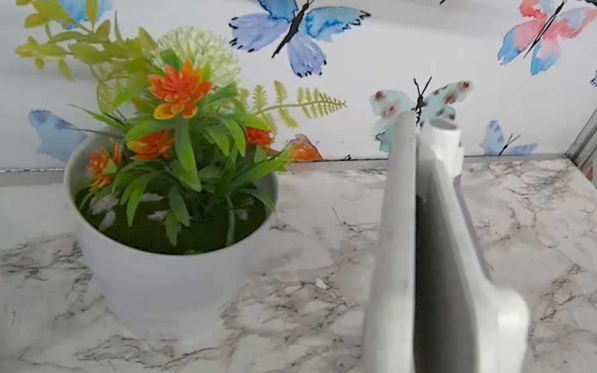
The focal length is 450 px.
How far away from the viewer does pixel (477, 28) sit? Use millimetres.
~520 millimetres.
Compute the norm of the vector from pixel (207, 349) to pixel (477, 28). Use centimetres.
~43.8 centimetres.
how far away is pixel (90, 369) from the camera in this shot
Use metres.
~0.337 metres.
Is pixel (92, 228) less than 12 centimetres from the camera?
No.
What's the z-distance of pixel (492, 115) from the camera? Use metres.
~0.627 metres.
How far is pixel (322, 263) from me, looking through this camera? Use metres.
~0.441 metres.
